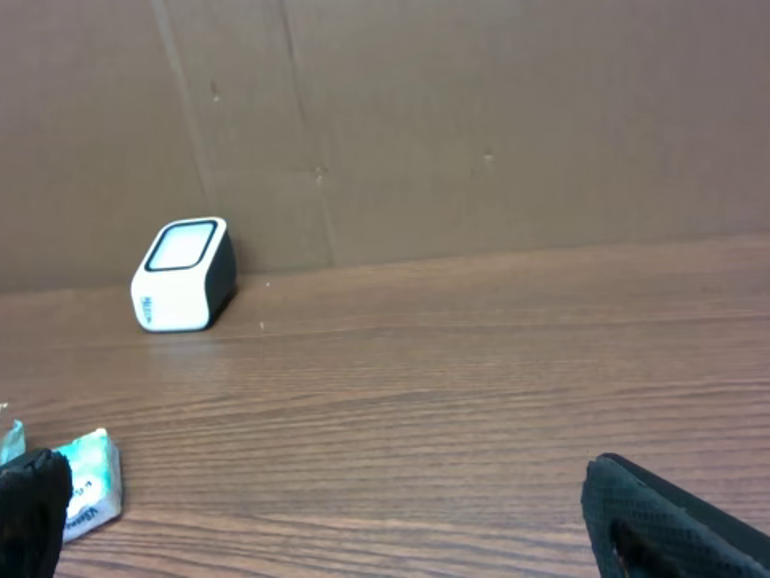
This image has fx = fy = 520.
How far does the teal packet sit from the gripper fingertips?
12.8 inches.

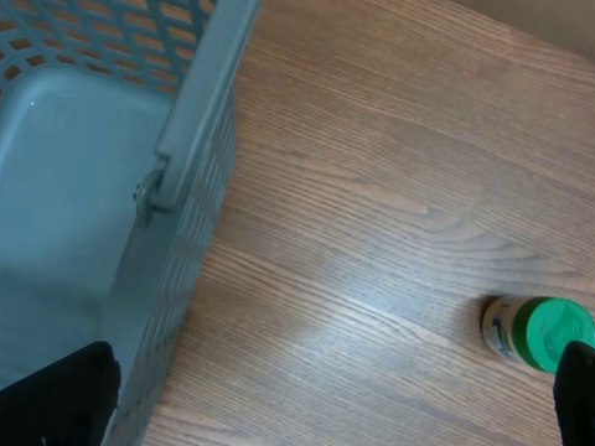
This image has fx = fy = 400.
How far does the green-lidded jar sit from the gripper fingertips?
9.9 inches.

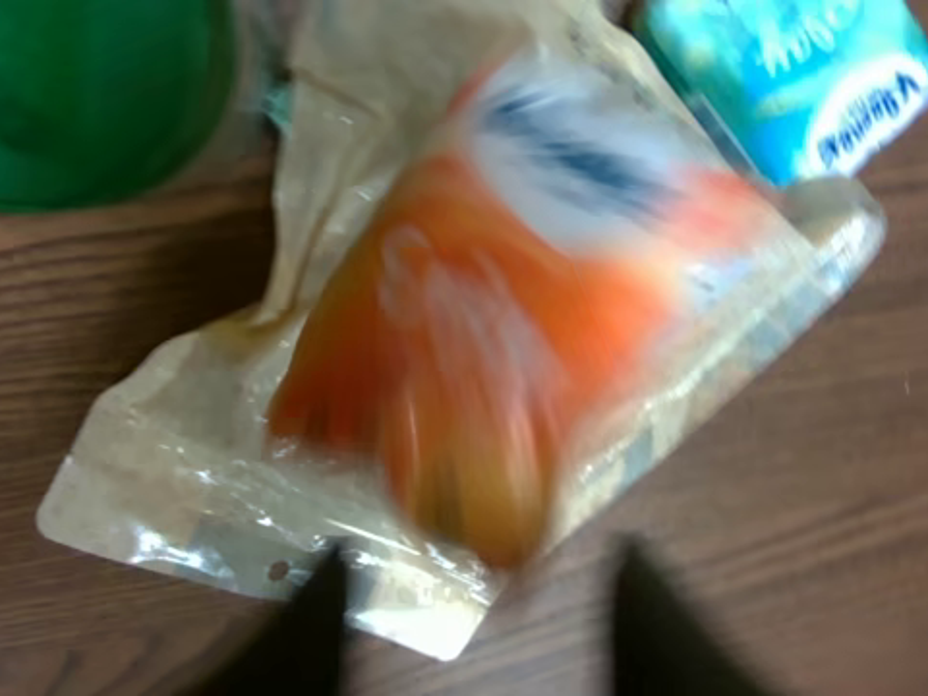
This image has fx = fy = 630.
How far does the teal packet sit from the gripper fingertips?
6.2 inches.

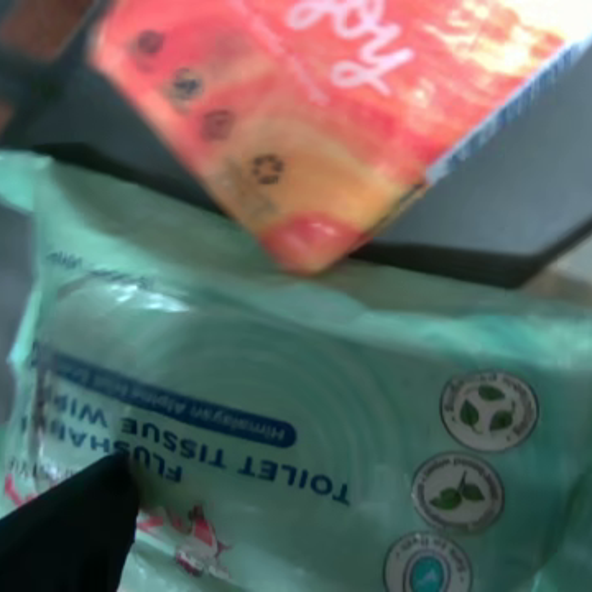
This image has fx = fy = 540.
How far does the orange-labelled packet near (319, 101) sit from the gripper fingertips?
2.6 inches.

